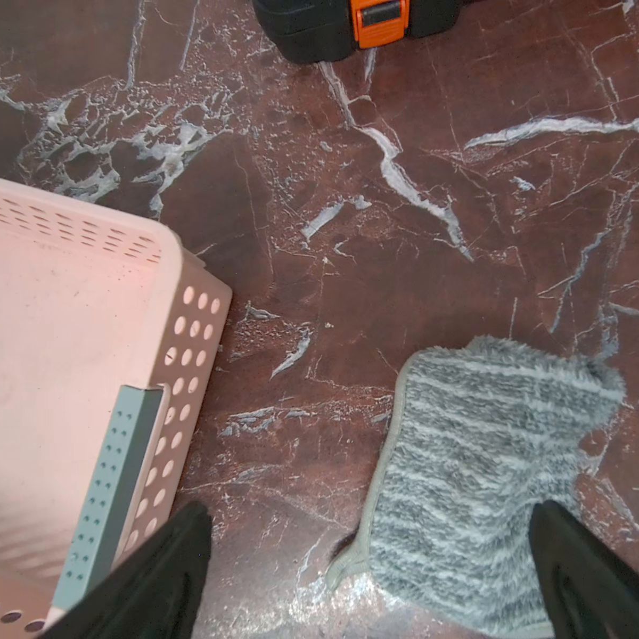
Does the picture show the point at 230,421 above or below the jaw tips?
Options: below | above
above

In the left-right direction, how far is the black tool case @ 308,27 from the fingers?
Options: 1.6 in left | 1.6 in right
1.6 in left

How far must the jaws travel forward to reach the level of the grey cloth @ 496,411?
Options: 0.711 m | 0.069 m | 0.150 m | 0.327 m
0.069 m

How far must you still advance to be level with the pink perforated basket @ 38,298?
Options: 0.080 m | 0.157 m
0.157 m

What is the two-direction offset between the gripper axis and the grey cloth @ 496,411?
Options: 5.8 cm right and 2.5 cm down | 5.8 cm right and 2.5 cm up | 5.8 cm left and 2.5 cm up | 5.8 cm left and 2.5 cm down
5.8 cm right and 2.5 cm down

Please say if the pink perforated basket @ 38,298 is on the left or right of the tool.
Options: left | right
left

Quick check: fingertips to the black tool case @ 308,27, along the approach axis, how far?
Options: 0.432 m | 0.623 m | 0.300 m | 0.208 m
0.208 m

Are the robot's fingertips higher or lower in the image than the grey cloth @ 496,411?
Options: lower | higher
lower

